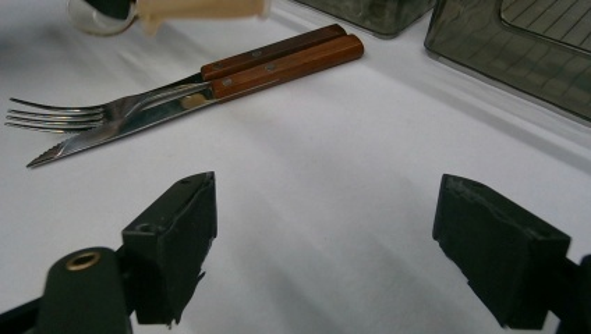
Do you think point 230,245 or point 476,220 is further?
point 230,245

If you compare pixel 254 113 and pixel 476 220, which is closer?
pixel 476 220

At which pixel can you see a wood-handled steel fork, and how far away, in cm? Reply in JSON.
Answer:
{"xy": [82, 110], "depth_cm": 18.5}

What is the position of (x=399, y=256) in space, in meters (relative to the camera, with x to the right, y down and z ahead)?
(0.041, 0.035, 0.119)

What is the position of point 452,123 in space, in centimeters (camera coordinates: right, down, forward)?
(8.2, -2.3, 15.7)

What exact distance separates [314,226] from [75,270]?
9.0 centimetres

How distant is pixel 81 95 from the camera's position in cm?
20.0

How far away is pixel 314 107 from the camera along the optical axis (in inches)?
6.76

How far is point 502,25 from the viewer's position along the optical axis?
148 mm

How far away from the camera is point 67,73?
0.714 feet

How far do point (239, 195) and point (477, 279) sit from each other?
0.323 ft

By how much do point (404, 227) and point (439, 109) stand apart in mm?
76

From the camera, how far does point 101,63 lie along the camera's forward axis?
221 mm

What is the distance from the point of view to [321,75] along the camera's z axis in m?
0.188

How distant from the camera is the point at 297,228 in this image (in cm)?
12.9

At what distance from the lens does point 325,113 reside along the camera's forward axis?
16.8cm

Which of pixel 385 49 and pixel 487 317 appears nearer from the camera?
pixel 487 317
